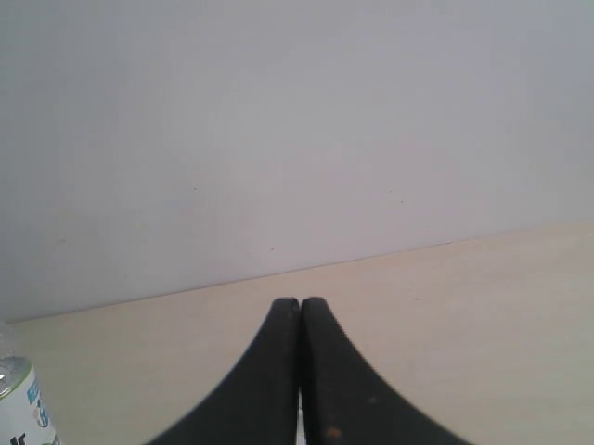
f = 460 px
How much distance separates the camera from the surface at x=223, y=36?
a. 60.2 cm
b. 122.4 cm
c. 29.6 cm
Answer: a
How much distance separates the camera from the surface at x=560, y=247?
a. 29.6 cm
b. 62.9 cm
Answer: b
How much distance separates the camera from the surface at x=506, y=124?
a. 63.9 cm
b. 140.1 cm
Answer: a
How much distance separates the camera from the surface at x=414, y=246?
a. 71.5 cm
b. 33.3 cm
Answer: a
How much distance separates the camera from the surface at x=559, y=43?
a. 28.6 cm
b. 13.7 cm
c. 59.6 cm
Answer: c
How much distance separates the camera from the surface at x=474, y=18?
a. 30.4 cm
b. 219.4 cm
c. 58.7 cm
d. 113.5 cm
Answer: c
